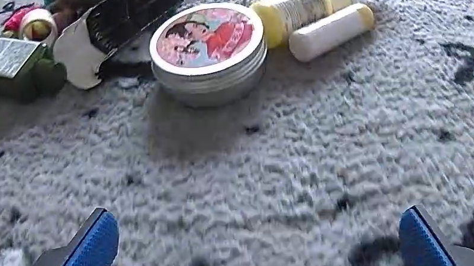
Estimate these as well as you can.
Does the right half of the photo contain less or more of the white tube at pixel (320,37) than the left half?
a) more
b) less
a)

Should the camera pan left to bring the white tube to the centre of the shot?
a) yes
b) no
b)

